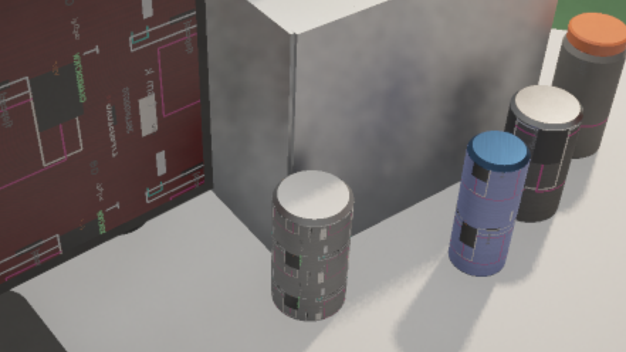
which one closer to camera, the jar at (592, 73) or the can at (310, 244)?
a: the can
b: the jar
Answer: a: the can
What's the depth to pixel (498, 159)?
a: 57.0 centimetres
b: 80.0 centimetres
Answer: b: 80.0 centimetres
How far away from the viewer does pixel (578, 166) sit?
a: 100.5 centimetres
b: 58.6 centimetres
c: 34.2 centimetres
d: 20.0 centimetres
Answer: a: 100.5 centimetres
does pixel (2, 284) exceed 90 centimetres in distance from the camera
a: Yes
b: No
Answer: b: No
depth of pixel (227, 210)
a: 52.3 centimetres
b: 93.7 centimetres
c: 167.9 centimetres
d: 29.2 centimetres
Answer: b: 93.7 centimetres
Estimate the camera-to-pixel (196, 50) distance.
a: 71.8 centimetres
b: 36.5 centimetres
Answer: a: 71.8 centimetres
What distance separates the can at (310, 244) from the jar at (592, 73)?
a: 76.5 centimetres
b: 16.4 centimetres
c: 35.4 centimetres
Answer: c: 35.4 centimetres
